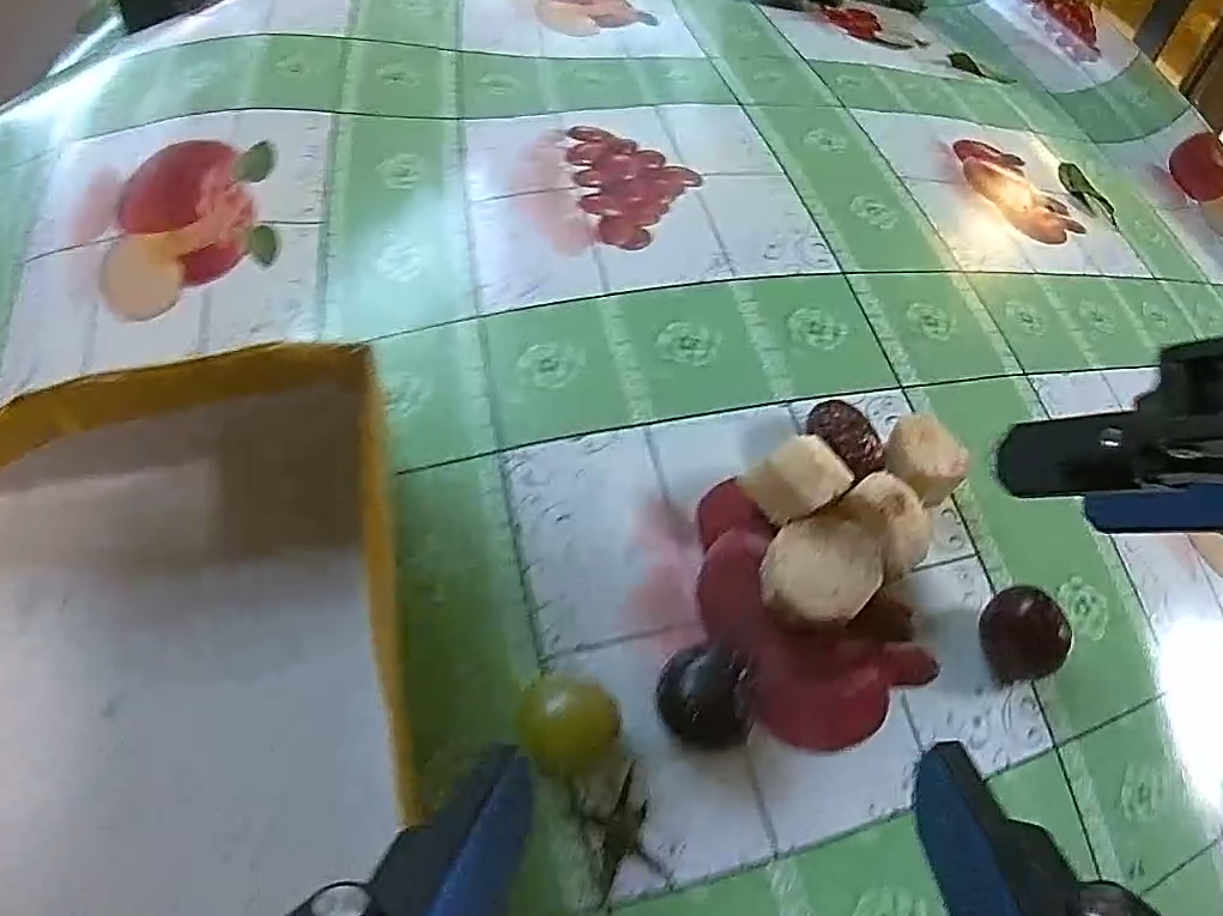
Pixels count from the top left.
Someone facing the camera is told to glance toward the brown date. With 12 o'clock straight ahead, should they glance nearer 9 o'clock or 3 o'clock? 9 o'clock
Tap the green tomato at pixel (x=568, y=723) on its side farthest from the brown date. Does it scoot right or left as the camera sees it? right
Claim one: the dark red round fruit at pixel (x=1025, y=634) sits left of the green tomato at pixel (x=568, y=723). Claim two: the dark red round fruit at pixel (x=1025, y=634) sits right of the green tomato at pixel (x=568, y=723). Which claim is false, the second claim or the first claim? the first claim
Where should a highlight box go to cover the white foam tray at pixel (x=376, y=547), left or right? left
